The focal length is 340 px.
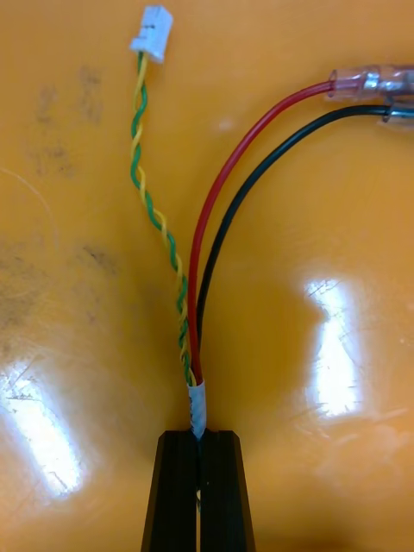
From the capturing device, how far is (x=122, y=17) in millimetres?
66

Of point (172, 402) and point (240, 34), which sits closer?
point (240, 34)

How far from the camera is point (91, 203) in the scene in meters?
0.078

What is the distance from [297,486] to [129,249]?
0.091 meters

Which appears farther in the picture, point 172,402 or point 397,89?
point 172,402

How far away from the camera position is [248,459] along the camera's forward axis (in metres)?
0.103

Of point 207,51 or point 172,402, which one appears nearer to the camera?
point 207,51

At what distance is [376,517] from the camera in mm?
111

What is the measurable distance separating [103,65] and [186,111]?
0.76 inches

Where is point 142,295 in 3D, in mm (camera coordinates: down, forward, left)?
(5, 86, 14)

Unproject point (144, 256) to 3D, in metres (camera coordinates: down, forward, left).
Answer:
(-0.005, 0.082, 0.013)

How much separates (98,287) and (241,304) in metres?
0.036

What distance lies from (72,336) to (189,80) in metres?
0.068

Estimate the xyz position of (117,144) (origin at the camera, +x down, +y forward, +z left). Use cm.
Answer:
(-2.9, 7.4, 1.8)

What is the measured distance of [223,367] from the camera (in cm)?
9.3

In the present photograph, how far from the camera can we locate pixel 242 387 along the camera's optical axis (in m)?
0.095

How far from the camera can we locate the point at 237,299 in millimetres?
86

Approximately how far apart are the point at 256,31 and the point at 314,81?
1.5 cm

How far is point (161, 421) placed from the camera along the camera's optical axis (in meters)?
0.098

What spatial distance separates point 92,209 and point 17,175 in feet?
0.059

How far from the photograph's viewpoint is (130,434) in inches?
3.94
